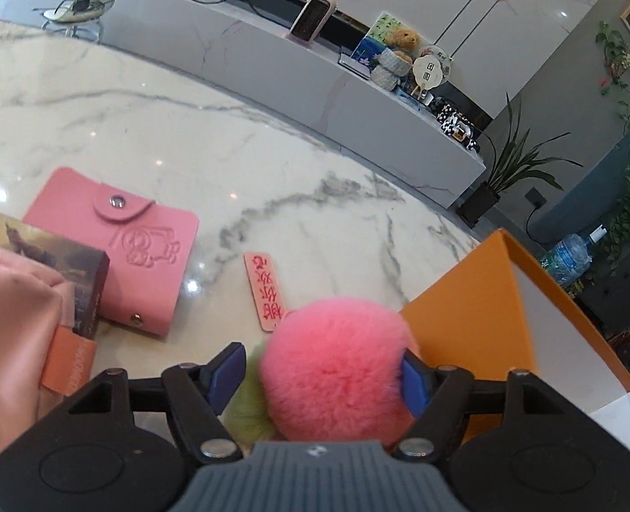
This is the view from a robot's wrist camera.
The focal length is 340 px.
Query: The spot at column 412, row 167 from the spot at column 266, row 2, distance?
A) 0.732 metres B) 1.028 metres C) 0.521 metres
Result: B
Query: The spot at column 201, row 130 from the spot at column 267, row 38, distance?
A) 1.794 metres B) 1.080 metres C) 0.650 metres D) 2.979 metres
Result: B
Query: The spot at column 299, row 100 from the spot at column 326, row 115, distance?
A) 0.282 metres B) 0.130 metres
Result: B
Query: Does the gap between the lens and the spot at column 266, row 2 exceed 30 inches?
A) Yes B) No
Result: A
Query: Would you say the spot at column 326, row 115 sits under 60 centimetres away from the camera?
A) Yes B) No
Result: B
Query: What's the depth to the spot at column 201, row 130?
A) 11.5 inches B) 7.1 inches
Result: A
